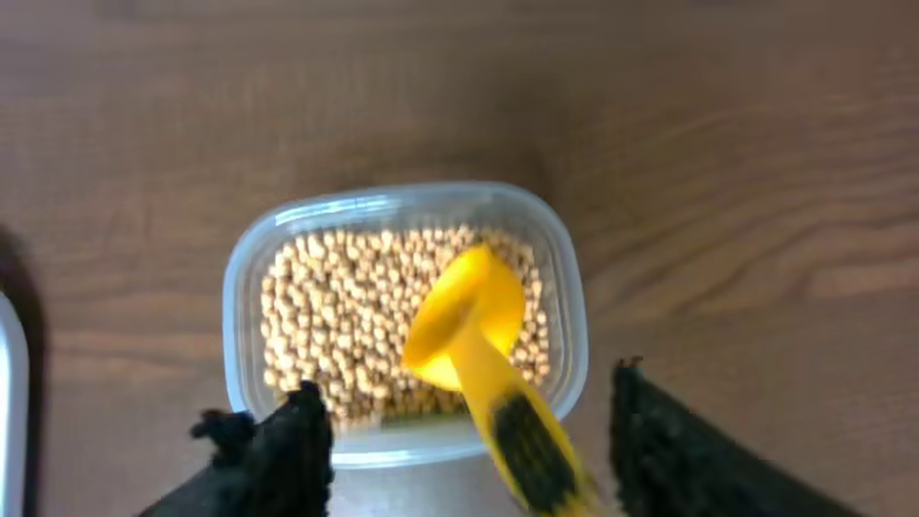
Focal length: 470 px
Work out how much the end effector should move sideways and vertically to point at the container @ (432, 438). [centimeters] Answer in a sentence. The move is 1.0 cm left and 8.8 cm down.
Is the container @ (432, 438) beyond where the jaws end up after a 11 cm advance along their pointing direction? Answer yes or no. No.
